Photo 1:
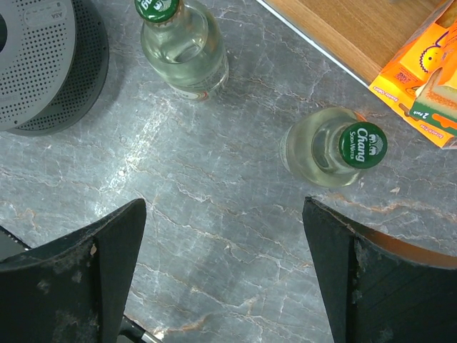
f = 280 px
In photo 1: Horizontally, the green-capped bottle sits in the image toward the right.
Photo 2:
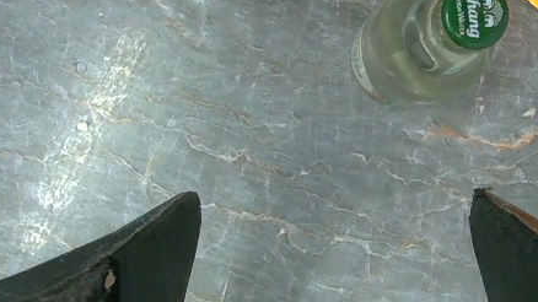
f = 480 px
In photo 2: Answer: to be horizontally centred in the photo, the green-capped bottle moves left.
